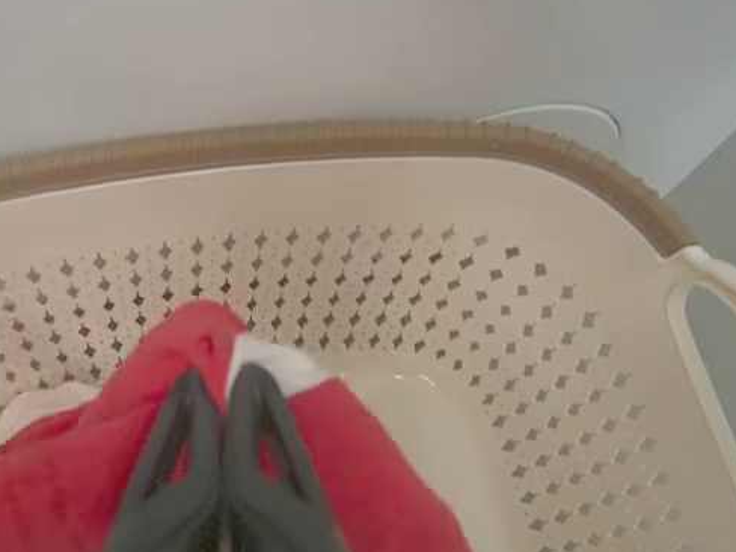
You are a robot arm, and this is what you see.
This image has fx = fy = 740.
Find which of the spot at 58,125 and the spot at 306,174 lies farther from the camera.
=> The spot at 306,174.
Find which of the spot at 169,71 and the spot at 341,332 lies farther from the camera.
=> The spot at 341,332.
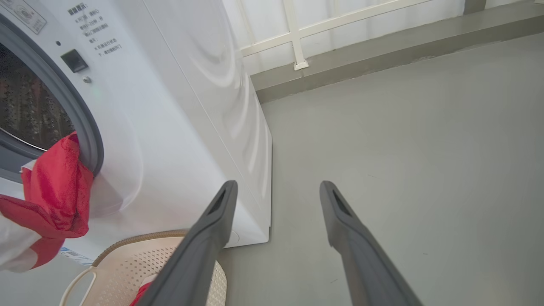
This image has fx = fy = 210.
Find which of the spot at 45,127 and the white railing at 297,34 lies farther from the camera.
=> The white railing at 297,34.
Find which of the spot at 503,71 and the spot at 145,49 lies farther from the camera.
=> The spot at 503,71.
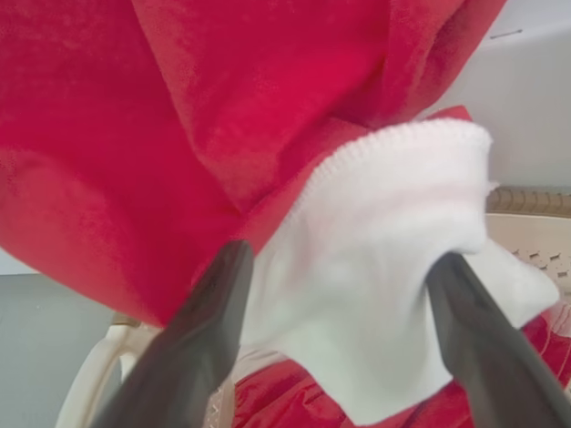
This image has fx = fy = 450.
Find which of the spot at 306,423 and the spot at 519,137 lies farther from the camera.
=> The spot at 306,423.
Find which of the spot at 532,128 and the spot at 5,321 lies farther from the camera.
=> The spot at 5,321.
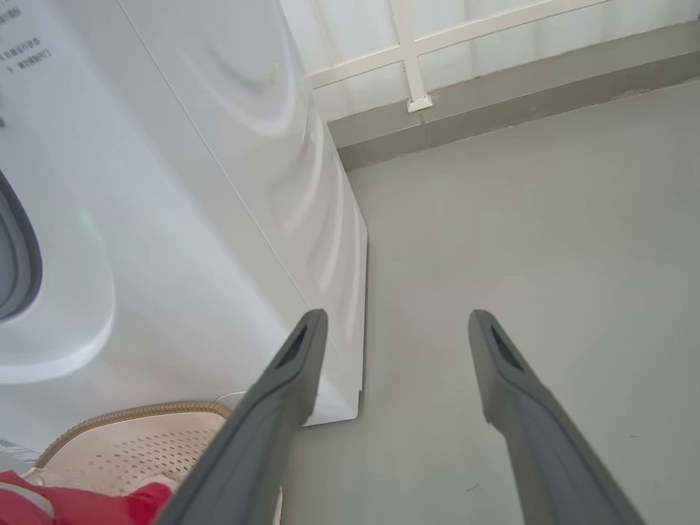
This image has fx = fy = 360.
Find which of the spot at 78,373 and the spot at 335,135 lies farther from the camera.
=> The spot at 335,135.
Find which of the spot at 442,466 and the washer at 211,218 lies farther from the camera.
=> The spot at 442,466.
